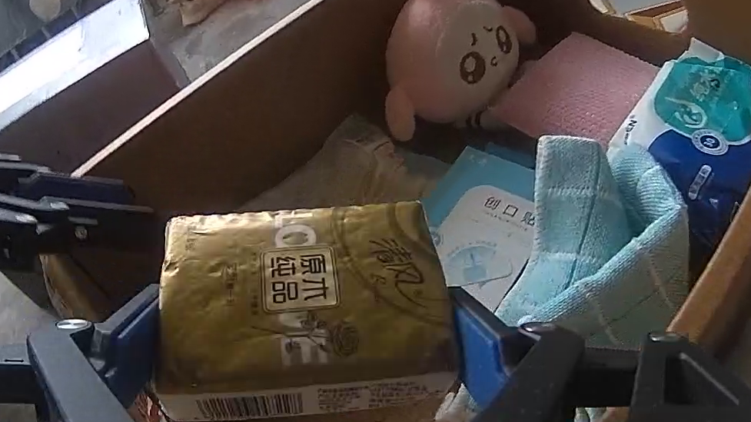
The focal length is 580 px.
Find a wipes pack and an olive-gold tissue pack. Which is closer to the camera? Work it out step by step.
Wipes pack: at (711, 124), depth ≈ 26.2 cm
Olive-gold tissue pack: at (304, 301), depth ≈ 12.1 cm
Depths: 12.1 < 26.2
Closer: olive-gold tissue pack
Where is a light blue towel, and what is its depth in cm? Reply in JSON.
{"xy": [596, 232], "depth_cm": 24.4}
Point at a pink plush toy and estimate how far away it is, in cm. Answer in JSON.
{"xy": [450, 55], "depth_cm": 36.8}
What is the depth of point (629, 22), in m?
0.362
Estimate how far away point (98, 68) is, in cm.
109.6
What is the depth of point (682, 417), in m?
0.059
